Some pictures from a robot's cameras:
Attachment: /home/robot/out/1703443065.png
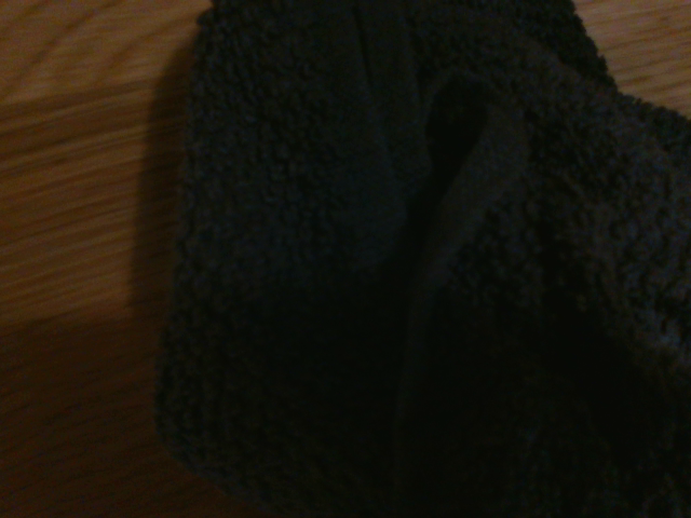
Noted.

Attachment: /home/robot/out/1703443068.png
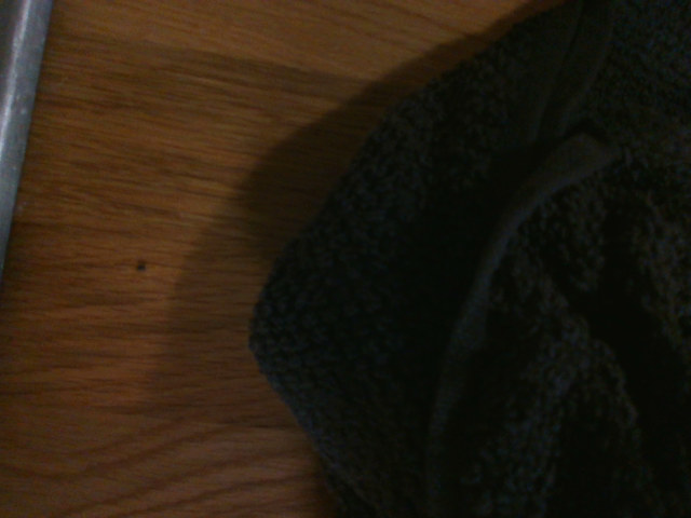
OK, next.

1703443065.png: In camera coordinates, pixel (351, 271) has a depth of 14.2cm.
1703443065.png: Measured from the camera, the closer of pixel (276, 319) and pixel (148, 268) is pixel (276, 319).
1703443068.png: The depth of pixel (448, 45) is 19.2cm.
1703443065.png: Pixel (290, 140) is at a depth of 15.1cm.
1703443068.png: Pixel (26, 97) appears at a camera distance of 17.6cm.
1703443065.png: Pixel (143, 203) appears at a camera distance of 16.5cm.
